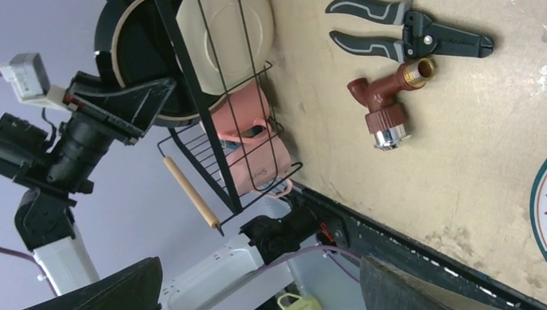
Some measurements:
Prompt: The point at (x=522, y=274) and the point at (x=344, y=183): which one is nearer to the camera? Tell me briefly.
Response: The point at (x=522, y=274) is closer to the camera.

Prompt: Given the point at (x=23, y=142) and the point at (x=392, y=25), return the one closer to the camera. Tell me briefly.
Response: Closer: the point at (x=392, y=25)

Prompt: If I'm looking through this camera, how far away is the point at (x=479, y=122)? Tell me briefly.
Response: The depth is 297 millimetres.

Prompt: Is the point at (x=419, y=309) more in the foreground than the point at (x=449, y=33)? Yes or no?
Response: Yes

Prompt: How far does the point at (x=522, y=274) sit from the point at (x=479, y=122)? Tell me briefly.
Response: Straight line: 165 millimetres.

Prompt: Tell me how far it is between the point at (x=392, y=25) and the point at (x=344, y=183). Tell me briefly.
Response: About 283 millimetres apart.

